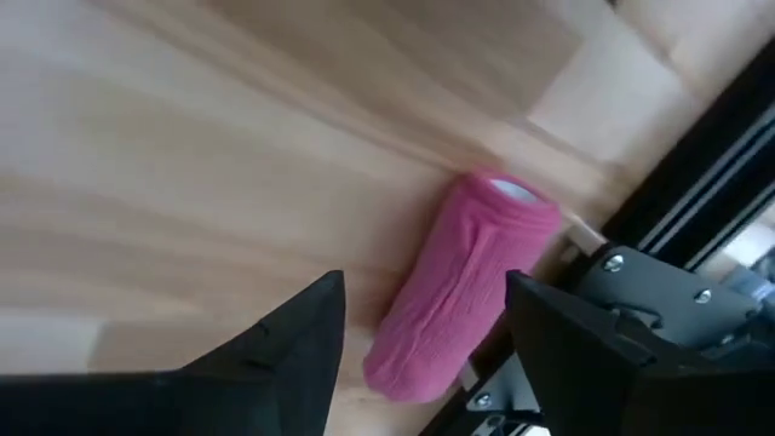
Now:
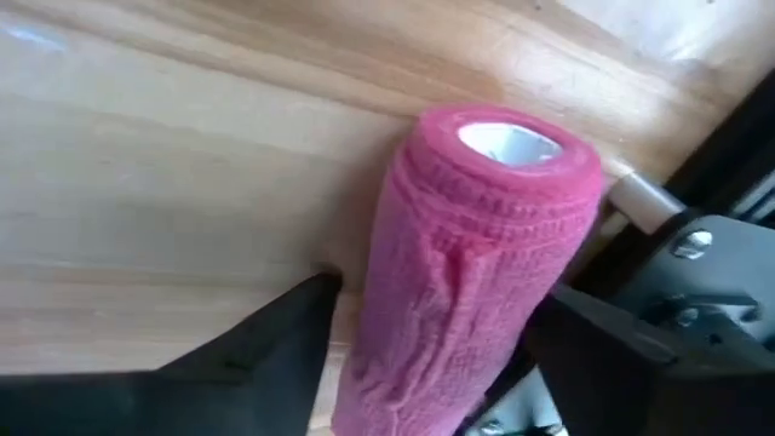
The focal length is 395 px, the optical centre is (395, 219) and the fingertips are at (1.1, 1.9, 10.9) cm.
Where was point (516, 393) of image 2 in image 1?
[500, 373]
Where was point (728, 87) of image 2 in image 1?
[631, 177]
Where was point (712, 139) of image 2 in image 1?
[626, 205]
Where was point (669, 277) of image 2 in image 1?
[601, 286]
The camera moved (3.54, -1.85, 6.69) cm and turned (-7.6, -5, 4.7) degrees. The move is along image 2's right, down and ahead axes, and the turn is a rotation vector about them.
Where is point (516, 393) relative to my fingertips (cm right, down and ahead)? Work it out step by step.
In image 1: (500, 373)
Lens distortion: small
With the camera's turn undone = (500, 373) rotated by (7.6, 5, -4.7) degrees = (543, 308)
Parallax in y = 308 - 393 = -85 px
Pixels from centre = 308 - 219 = 89 px
Depth = (focal length · move down - pixels from centre · move ahead) / parallax = (395 · (-1.85) - 89 · 6.69) / (-85) = (-730.75 - 595.41) / (-85) = -1326.16 / (-85) = 15.6 cm
Right of the camera = (x - centre x) · depth / focal length = (516 - 395) · 15.6 / 395 = 4.8 cm
Down from the camera = (y - centre y) · depth / focal length = (393 - 219) · 15.6 / 395 = 6.9 cm
From the fingertips = (right, down, depth) - fingertips = (4.8, 6.9, 15.6) - (1.1, 1.9, 10.9) = (3.7, 5.0, 4.7) cm
Between the fingers? no
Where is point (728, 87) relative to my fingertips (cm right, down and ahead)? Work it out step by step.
In image 1: (631, 177)
Lens distortion: small
With the camera's turn undone = (631, 177) rotated by (7.6, 5, -4.7) degrees = (681, 96)
Parallax in x = 681 - 728 = -47 px
Pixels from centre = 681 - 395 = 286 px
Depth = (focal length · move right - pixels from centre · move ahead) / parallax = (395 · 3.54 - 286 · 6.69) / (-47) = (1398.3 - 1913.34) / (-47) = -515.04 / (-47) = 11.0 cm
Right of the camera = (x - centre x) · depth / focal length = (728 - 395) · 11.0 / 395 = 9.3 cm
Down from the camera = (y - centre y) · depth / focal length = (87 - 219) · 11.0 / 395 = -3.7 cm
From the fingertips = (right, down, depth) - fingertips = (9.3, -3.7, 11.0) - (1.1, 1.9, 10.9) = (8.2, -5.6, 0.1) cm
Between the fingers? no
